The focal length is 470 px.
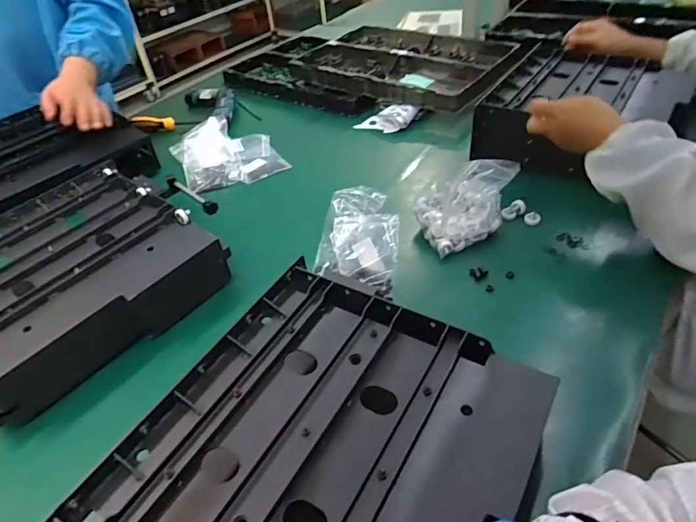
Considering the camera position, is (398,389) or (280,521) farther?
(398,389)

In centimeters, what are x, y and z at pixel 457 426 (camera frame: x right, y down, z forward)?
(9.5, 14.3, 41.2)

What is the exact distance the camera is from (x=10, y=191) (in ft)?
2.795

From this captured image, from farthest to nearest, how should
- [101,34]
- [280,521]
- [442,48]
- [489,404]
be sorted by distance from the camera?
[442,48] → [101,34] → [489,404] → [280,521]

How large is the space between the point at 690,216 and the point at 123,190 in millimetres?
797

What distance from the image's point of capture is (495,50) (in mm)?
1178

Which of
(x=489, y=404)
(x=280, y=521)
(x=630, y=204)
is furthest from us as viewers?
(x=630, y=204)

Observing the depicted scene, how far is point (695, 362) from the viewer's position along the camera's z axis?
2.362 ft

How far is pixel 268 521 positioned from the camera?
36.1 centimetres

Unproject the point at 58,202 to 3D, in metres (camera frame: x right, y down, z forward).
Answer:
(-0.454, -0.091, 0.741)

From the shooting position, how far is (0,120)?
3.394ft

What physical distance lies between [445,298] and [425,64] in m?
0.668

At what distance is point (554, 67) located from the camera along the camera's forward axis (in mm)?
928

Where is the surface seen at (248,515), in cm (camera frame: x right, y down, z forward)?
(-7.6, 19.4, 36.3)

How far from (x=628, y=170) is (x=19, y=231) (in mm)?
842

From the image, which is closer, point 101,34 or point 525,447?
point 525,447

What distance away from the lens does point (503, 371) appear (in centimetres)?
44.4

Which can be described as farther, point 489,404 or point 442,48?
point 442,48

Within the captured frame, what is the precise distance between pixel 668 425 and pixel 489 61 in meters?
0.912

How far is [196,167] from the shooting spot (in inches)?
38.08

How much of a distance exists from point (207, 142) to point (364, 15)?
3.695ft

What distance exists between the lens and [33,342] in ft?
1.797

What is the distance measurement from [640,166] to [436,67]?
67.6cm
